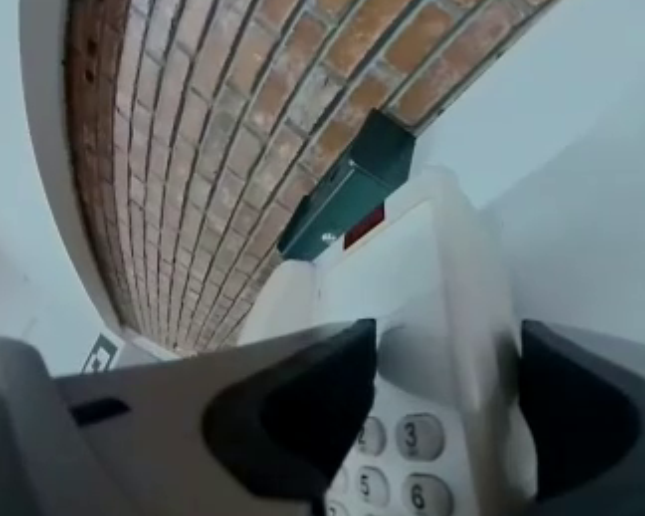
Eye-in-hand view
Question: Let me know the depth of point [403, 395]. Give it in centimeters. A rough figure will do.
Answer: Roughly 10 cm.

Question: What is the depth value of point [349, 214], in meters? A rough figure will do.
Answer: Roughly 0.39 m.

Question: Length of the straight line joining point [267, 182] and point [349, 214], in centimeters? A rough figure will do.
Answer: Roughly 29 cm.

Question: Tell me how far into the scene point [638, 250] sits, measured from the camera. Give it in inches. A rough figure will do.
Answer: Roughly 4 in.

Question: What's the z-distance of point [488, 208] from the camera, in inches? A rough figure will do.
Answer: Roughly 8 in.

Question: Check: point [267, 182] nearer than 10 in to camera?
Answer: No.

